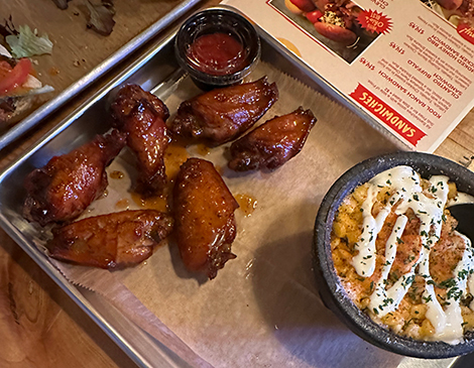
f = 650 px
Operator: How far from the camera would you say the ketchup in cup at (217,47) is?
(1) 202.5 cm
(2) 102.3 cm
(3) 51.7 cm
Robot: (3)
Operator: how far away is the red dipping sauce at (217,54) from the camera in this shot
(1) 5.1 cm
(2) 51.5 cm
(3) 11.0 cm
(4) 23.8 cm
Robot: (2)
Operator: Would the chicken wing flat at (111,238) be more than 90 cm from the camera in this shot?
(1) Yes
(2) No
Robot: (2)
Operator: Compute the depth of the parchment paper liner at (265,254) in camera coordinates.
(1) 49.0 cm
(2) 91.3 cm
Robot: (1)
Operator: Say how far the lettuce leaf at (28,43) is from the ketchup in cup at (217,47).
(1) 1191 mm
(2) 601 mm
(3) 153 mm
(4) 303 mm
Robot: (3)
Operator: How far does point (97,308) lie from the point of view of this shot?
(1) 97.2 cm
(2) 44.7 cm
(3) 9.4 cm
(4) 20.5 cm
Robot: (2)
